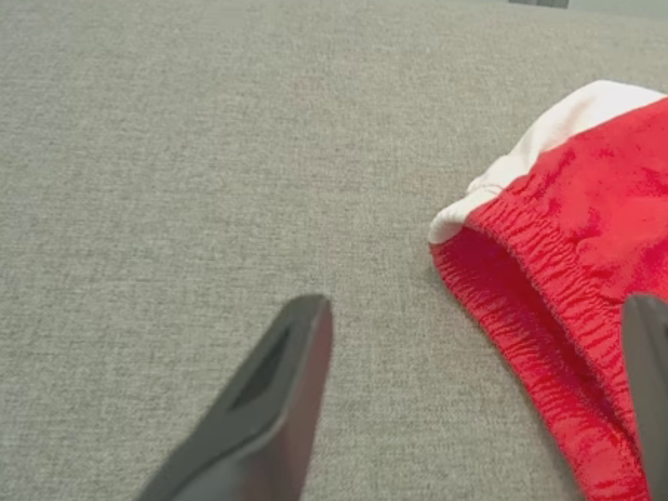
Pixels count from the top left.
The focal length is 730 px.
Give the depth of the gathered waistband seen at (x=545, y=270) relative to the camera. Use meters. about 0.203m
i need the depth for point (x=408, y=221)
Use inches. about 10.3in
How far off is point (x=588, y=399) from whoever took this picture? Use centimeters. about 19.6cm
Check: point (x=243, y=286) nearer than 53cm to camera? yes
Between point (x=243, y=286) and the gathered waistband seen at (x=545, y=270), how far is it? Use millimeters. about 96mm
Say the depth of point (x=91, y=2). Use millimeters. about 406mm
